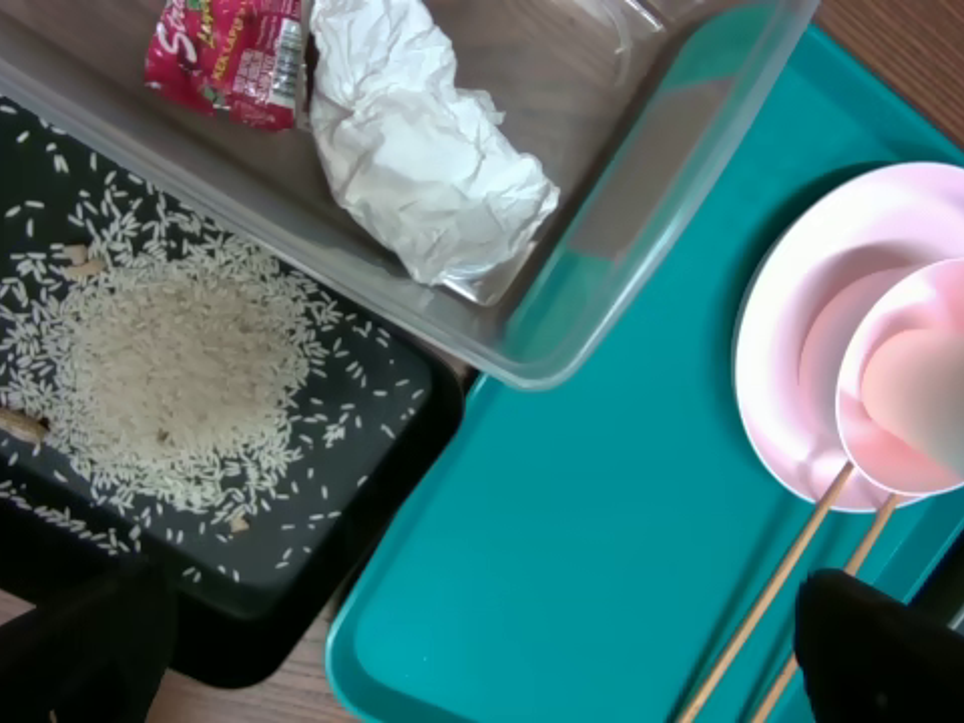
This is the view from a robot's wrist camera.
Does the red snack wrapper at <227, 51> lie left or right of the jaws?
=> Hmm, left.
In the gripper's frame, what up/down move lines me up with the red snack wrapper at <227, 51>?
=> It's 7.0 cm up in the gripper's frame.
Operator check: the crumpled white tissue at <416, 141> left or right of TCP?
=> left
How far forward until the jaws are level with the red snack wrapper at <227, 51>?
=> Close to 21.5 cm.
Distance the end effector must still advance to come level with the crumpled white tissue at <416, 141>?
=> Approx. 18.9 cm.
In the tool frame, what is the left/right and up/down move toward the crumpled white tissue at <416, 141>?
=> Move 2.7 cm left and 3.9 cm up.
